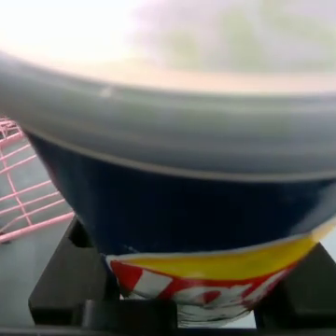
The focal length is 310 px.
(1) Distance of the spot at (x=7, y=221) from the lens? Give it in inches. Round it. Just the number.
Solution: 36
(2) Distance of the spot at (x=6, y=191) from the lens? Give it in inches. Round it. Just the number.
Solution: 38
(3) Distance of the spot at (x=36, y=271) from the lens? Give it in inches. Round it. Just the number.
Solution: 35
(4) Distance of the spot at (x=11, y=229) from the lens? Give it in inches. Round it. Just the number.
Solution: 36
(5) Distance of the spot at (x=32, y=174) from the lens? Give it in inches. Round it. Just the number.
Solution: 40
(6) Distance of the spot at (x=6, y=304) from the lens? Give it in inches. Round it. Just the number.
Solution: 33
